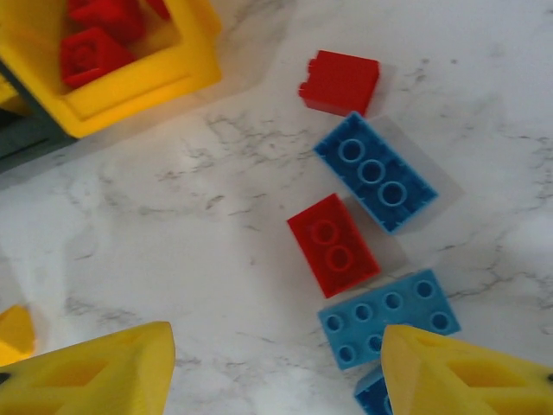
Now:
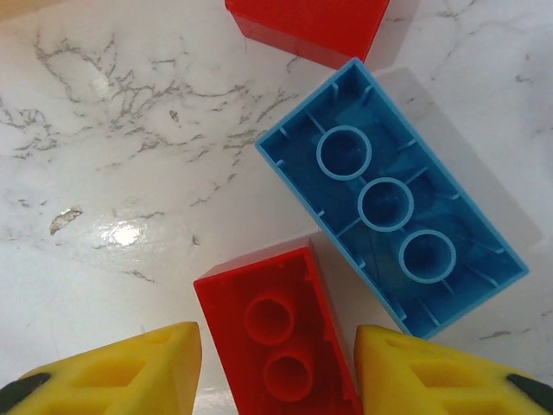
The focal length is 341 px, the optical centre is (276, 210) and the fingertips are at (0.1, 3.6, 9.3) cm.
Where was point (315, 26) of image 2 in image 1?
[337, 98]
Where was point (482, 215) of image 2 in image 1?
[414, 172]
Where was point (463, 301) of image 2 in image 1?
[411, 212]
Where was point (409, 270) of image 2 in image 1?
[386, 201]
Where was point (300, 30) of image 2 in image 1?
[331, 101]
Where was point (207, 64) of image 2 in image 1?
[289, 121]
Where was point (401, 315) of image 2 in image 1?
[381, 221]
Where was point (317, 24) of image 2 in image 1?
[338, 98]
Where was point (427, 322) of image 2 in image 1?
[394, 224]
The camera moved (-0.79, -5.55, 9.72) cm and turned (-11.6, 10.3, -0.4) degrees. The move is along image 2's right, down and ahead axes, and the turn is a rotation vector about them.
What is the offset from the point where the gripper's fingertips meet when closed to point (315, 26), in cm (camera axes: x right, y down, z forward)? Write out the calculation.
In image 1: (337, 98)
Lens distortion: small
With the camera's turn undone = (337, 98) rotated by (11.6, -10.3, 0.4) degrees = (279, 18)
Parallax in x = 279 − 315 = -36 px
Pixels from centre = 279 − 276 = 3 px
Depth = (focal length × move right − pixels from centre × move ahead) ÷ parallax = (341 × (-0.79) − 3 × 9.72) ÷ (-36) = (-269.39 − 29.16) ÷ (-36) = -298.55 ÷ (-36) = 8.3 cm
Right of the camera = (x − centre x) × depth ÷ focal length = (315 − 276) × 8.3 ÷ 341 = 0.9 cm
Down from the camera = (y − centre y) × depth ÷ focal length = (26 − 210) × 8.3 ÷ 341 = -4.5 cm
Offset = (right, down, depth) − fingertips = (0.9, -4.5, 8.3) − (0.1, 3.6, 9.3) = (0.8, -8.1, -1.0) cm
Between the fingers? no
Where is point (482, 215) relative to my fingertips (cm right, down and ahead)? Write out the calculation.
In image 1: (414, 172)
Lens distortion: small
With the camera's turn undone = (414, 172) rotated by (11.6, -10.3, 0.4) degrees = (351, 104)
Parallax in x = 351 − 482 = -131 px
Pixels from centre = 351 − 276 = 75 px
Depth = (focal length × move right − pixels from centre × move ahead) ÷ parallax = (341 × (-0.79) − 75 × 9.72) ÷ (-131) = (-269.39 − 729) ÷ (-131) = -998.39 ÷ (-131) = 7.6 cm
Right of the camera = (x − centre x) × depth ÷ focal length = (482 − 276) × 7.6 ÷ 341 = 4.6 cm
Down from the camera = (y − centre y) × depth ÷ focal length = (215 − 210) × 7.6 ÷ 341 = 0.1 cm
Offset = (right, down, depth) − fingertips = (4.6, 0.1, 7.6) − (0.1, 3.6, 9.3) = (4.5, -3.5, -1.7) cm
Between the fingers? no
